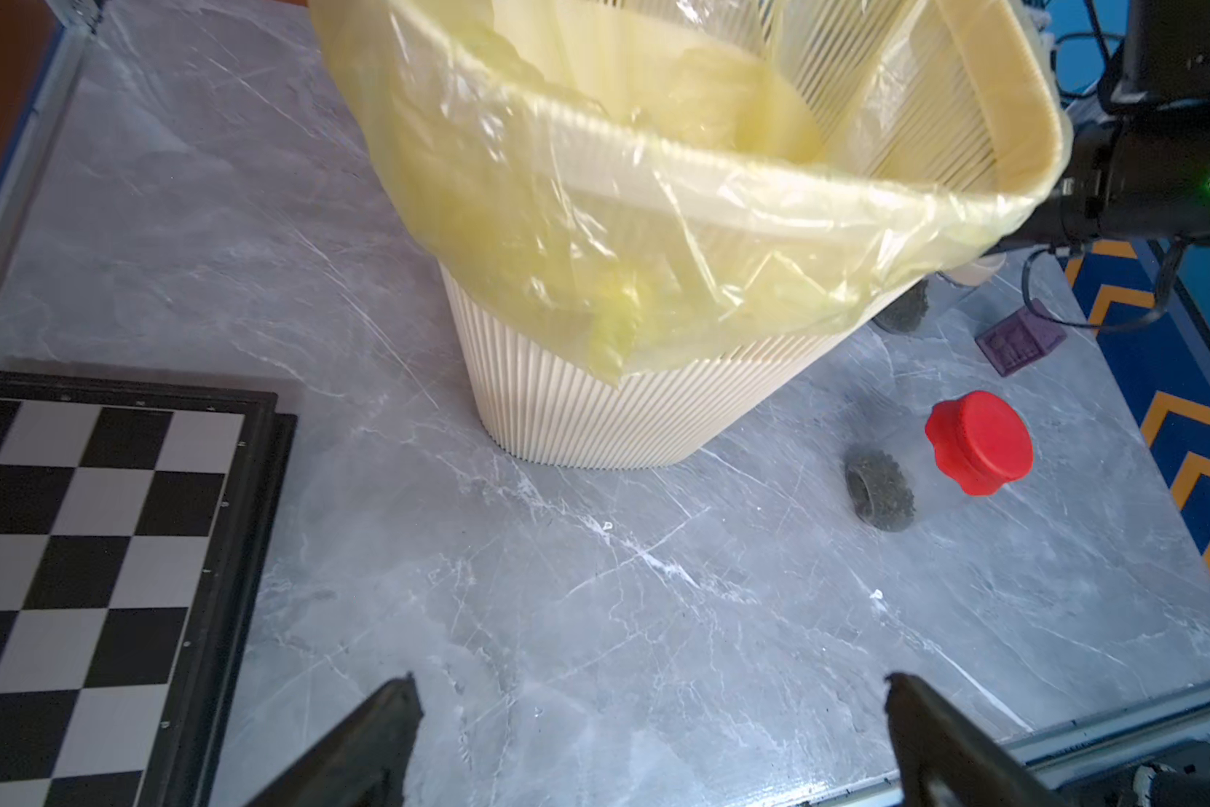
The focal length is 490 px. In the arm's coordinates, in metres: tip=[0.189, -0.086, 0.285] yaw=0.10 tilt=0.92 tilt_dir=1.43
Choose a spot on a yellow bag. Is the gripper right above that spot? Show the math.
Yellow bag: pixel (674, 174)
Going straight down, the gripper lands at: (536, 669)
Offset right in the picture ≈ -0.004 m
Offset up in the picture ≈ 0.102 m
Picture right, in the arm's axes = (cos(yaw), sin(yaw)) = (cos(0.10), sin(0.10)) = (0.995, 0.100)
Picture up, in the arm's axes = (-sin(yaw), cos(yaw)) = (-0.100, 0.995)
Move = offset right × picture right + offset up × picture up = -0.004 × (0.995, 0.100) + 0.102 × (-0.100, 0.995) = (-0.014, 0.101) m
Target = tip + move = (0.189, -0.086) + (-0.014, 0.101) = (0.175, 0.015) m
Distance to move = √((-0.014)² + 0.101²) = 0.102 m
Lined up (within 0.02 m)? 0.102 ≥ 0.02, so no
